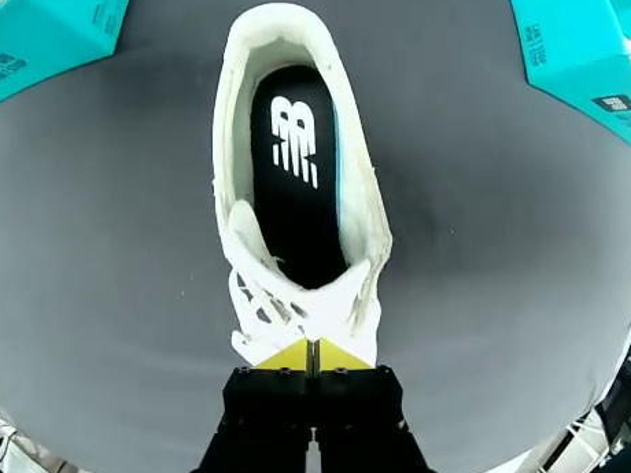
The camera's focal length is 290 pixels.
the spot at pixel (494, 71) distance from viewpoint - 21.4 cm
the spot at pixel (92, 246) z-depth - 21.3 cm
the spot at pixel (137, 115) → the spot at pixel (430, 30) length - 27.1 cm
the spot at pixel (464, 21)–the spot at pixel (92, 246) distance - 42.4 cm
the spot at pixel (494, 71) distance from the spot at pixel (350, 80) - 15.7 cm
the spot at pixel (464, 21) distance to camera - 20.0 cm
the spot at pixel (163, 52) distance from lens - 18.5 cm
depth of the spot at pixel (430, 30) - 20.1 cm
